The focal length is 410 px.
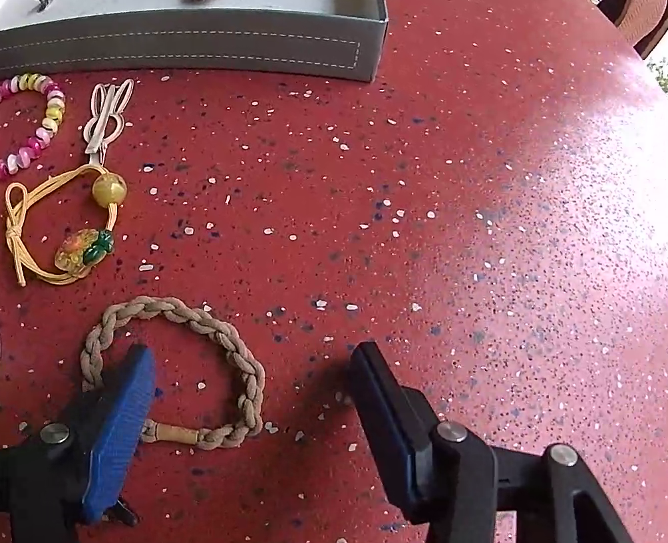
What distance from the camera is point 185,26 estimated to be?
0.493 feet

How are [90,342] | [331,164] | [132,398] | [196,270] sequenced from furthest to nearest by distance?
[331,164]
[196,270]
[90,342]
[132,398]

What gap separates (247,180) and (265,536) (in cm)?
12.7

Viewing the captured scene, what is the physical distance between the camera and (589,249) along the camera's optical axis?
167 mm

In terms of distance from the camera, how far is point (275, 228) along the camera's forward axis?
0.146 metres

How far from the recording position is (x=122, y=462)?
7.6 centimetres

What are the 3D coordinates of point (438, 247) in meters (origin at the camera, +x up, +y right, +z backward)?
(0.009, 0.040, -0.153)

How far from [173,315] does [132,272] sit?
0.082 ft

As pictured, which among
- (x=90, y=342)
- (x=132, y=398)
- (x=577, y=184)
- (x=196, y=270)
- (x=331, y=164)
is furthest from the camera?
(x=577, y=184)

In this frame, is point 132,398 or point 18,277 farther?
point 18,277

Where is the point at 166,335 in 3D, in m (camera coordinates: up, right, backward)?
(-0.021, -0.054, -0.124)

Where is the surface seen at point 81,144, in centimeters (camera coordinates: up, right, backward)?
(5.6, -10.9, -14.8)

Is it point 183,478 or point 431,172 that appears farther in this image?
point 431,172

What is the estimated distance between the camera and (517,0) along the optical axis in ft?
0.890

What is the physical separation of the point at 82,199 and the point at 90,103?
0.195 feet

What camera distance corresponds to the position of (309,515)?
0.358ft

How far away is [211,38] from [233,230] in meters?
0.094

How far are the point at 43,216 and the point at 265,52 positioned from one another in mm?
123

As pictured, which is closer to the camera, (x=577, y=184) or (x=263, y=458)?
(x=263, y=458)

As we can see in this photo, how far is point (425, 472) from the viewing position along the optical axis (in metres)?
0.074

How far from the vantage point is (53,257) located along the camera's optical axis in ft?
0.414

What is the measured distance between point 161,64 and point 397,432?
0.619 ft

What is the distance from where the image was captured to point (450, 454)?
0.252 ft
